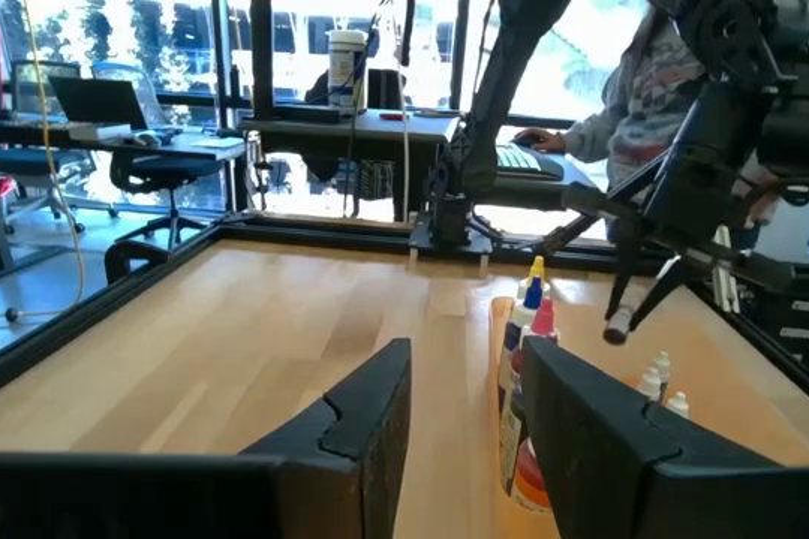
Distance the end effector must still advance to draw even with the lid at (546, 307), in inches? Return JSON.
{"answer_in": 8.5}
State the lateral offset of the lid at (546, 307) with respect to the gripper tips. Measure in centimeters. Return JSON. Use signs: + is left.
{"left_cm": -8.5}
